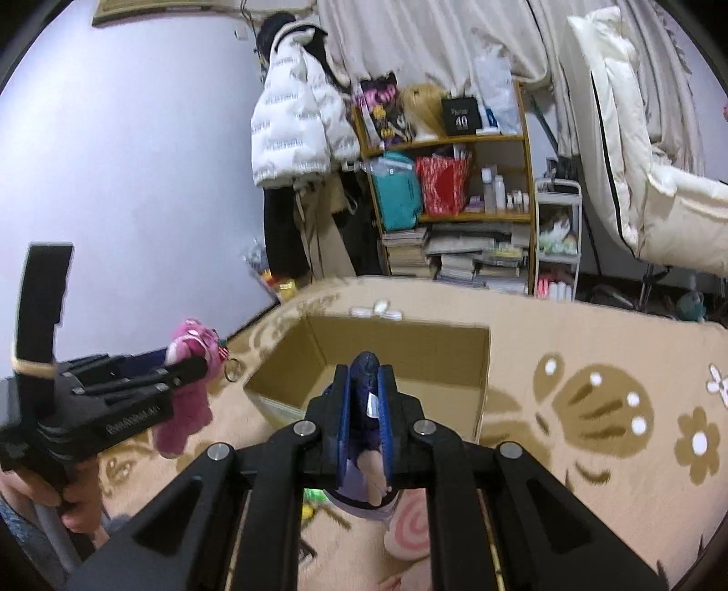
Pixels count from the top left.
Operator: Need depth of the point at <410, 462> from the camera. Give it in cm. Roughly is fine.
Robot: 7 centimetres
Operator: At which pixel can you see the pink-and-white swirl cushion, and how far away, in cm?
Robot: <412, 522>, 18 centimetres
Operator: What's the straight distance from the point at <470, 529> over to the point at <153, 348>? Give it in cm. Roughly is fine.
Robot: 139 centimetres
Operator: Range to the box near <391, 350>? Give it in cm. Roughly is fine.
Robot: 36 centimetres
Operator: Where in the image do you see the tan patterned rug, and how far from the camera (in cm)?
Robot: <591, 363>, 31 centimetres
